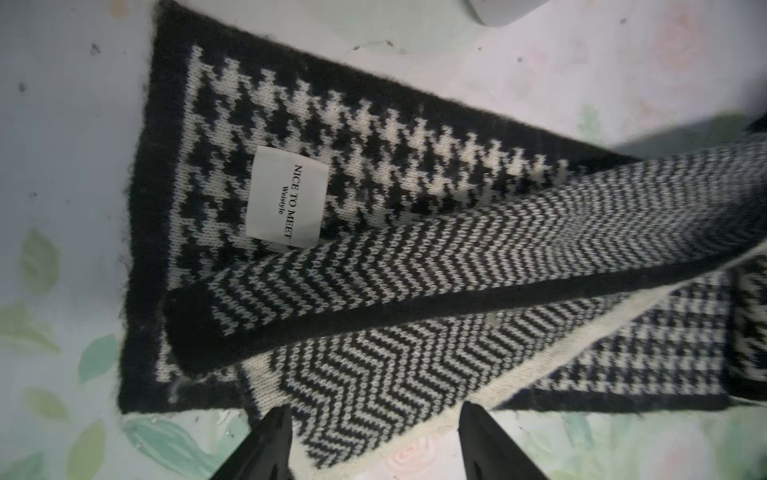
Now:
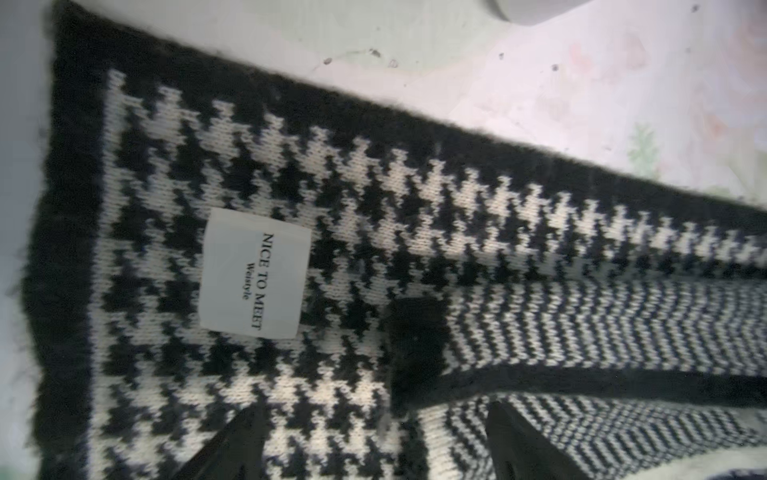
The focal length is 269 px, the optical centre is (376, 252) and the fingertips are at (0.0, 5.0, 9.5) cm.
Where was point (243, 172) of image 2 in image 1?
[281, 120]
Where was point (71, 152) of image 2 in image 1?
[163, 101]
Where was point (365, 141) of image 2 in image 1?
[367, 102]
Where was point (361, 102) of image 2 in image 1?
[365, 74]
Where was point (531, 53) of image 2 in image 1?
[502, 48]
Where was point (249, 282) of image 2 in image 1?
[284, 201]
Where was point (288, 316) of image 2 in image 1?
[311, 230]
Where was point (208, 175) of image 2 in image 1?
[256, 121]
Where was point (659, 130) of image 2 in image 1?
[600, 109]
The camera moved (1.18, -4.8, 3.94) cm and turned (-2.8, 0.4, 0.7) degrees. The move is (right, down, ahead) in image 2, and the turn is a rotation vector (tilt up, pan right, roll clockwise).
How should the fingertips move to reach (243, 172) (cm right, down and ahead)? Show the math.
Same point in image 1: (281, 120)
Lens distortion: small, but non-square pixels can throw off triangulation
Depth ≈ 10.8 cm
Right of the camera ≈ -5.3 cm
Down from the camera ≈ -3.0 cm
From the fingertips = (right, down, depth) - fingertips = (-5.3, -3.0, 10.8) - (0.0, 5.0, 9.5) = (-5.3, -8.0, 1.3) cm
If I closed now, would that point be between the fingertips? no
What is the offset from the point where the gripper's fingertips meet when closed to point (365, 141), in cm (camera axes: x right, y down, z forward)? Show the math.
Same point in image 1: (367, 102)
Lens distortion: small, but non-square pixels can throw off triangulation
Depth ≈ 11.8 cm
Right of the camera ≈ -0.5 cm
Down from the camera ≈ -4.6 cm
From the fingertips = (right, down, depth) - fingertips = (-0.5, -4.6, 11.8) - (0.0, 5.0, 9.5) = (-0.5, -9.6, 2.3) cm
If I closed now, would that point be between the fingertips? no
